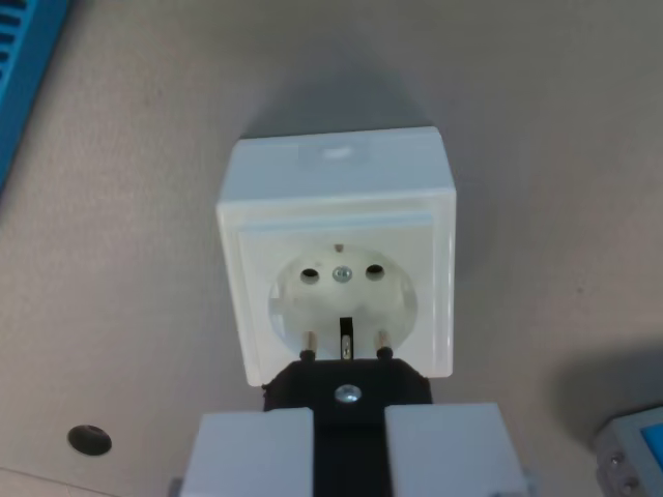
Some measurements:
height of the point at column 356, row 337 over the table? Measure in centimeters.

3.9cm

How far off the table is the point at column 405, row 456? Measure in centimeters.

11.7cm

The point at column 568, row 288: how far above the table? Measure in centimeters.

0.0cm

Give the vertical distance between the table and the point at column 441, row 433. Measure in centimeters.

11.2cm

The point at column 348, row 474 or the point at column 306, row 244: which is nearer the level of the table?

the point at column 306, row 244

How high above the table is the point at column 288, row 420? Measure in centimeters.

10.9cm

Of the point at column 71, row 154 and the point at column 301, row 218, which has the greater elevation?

the point at column 301, row 218

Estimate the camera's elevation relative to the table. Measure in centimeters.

18.9cm

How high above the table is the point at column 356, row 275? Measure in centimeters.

3.3cm

